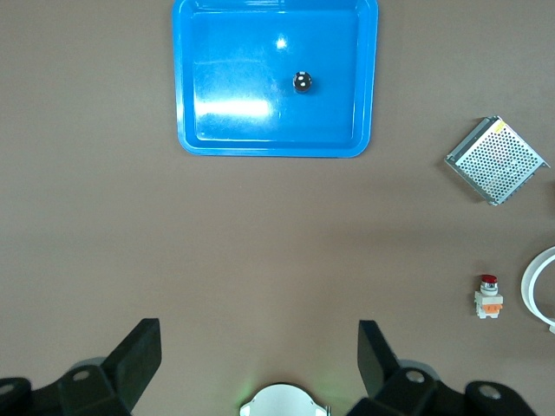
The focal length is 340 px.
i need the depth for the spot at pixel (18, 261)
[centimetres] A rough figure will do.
69 centimetres
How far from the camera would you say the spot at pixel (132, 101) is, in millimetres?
607 millimetres
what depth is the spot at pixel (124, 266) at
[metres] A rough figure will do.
0.68 metres
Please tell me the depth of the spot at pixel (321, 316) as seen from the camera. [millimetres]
680 millimetres
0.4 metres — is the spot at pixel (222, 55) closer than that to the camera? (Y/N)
N
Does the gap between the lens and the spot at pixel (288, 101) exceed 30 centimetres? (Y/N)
Y
